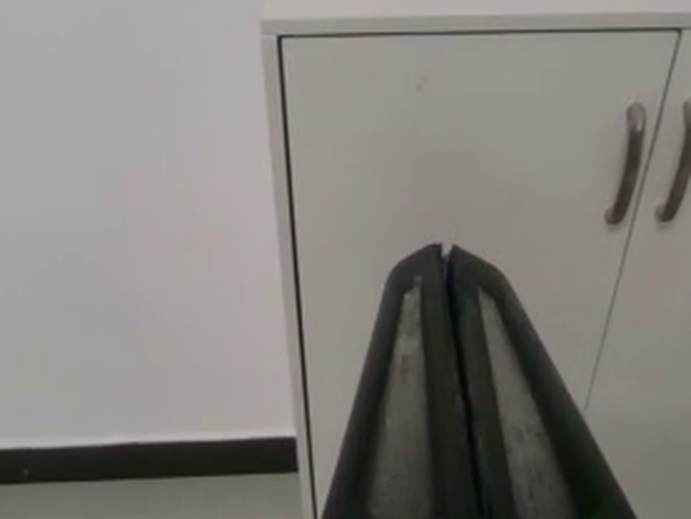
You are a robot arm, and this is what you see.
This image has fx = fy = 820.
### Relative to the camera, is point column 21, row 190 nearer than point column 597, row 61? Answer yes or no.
No.

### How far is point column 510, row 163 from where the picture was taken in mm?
Somewhere near 581 millimetres.

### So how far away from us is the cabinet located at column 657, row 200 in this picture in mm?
Close to 611 millimetres.

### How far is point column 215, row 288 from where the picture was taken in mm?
I'd estimate 1013 millimetres.

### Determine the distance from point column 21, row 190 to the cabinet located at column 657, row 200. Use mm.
I'd say 668 millimetres.

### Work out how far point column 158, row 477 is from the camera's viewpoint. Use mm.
Looks like 1205 millimetres.

